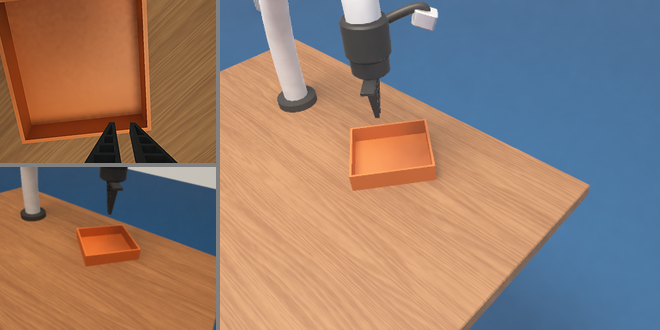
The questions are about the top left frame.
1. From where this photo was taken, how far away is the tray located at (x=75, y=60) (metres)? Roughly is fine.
about 0.29 metres
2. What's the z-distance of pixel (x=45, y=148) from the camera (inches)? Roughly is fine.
about 13 inches
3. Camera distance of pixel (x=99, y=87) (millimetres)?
about 298 millimetres
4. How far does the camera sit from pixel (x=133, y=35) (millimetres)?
about 280 millimetres
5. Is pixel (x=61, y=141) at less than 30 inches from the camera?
yes
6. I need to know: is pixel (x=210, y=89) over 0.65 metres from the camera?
no
